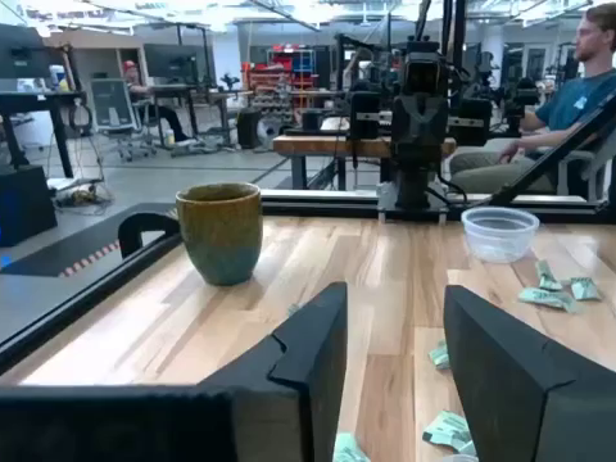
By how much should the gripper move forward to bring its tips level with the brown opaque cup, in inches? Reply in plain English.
That'd be 14.3 in.
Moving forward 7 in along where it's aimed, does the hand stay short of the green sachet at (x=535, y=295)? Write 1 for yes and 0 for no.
1
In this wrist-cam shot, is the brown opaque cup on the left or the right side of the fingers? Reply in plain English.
Left, no doubt.
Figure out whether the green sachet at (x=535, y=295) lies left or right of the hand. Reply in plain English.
The green sachet at (x=535, y=295)? right.
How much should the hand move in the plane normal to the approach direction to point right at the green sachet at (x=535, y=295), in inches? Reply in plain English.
It's 7.6 in right and 7.1 in down.
